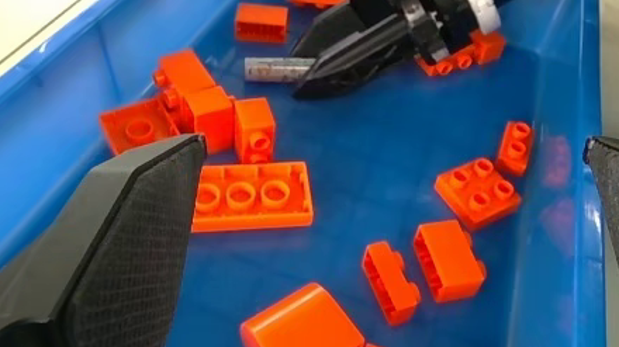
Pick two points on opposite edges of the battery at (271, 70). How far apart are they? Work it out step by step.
Real size ≈ 3.3 cm
Opposite edges: (244, 70), (307, 70)
Size in pixels = 307 − 244 = 63 px
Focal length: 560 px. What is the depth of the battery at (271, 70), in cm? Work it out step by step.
Depth = focal length × real size ÷ size in pixels = 560 × 3.3 ÷ 63 = 29.3 cm
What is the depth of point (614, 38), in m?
0.39
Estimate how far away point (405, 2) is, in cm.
26.7
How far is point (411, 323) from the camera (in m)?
0.22
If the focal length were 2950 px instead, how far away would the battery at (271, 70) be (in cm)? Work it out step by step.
Depth = focal length × real size ÷ size in pixels = 2950 × 3.3 ÷ 63 = 154.5 cm
